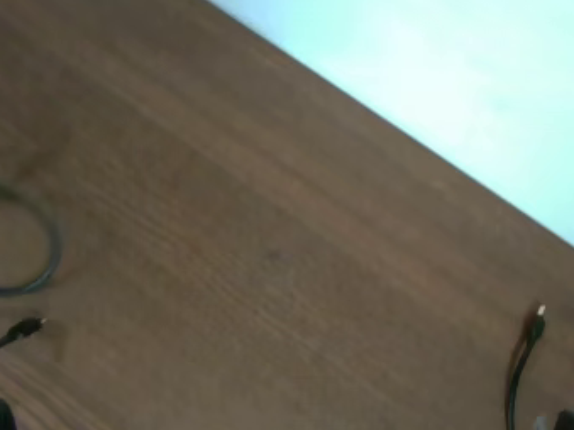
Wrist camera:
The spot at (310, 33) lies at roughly 21.3 inches from the camera.
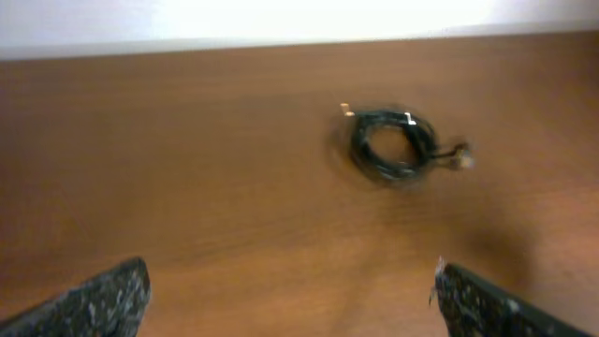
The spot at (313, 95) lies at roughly 20.7 inches from the camera.
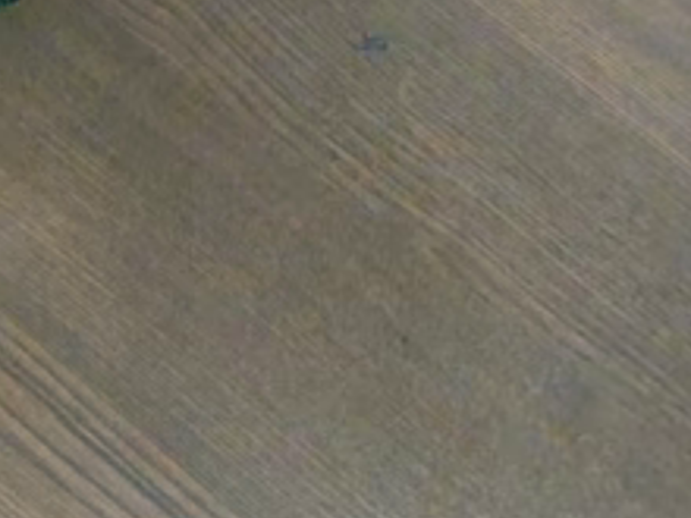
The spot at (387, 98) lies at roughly 17.8 inches from the camera.
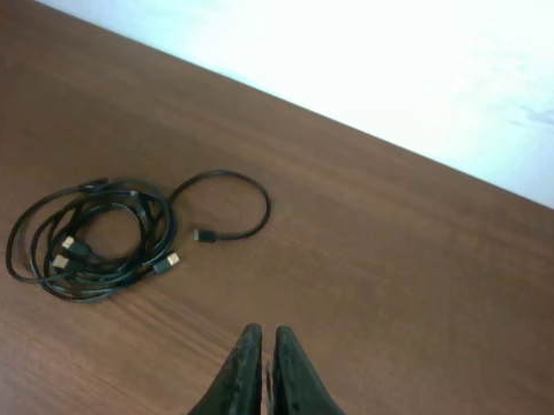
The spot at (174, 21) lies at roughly 24.3 inches from the camera.
